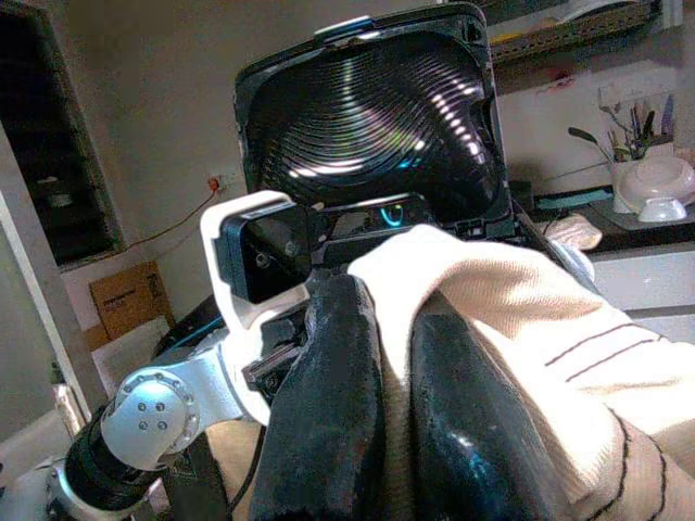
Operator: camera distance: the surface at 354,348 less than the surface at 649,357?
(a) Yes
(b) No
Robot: (a)
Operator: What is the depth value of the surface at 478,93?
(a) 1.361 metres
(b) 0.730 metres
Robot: (b)
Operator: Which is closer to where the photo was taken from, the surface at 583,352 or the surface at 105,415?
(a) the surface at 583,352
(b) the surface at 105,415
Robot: (a)
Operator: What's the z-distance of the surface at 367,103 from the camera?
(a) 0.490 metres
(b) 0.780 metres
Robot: (b)
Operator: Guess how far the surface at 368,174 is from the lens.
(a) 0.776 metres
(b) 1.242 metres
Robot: (a)
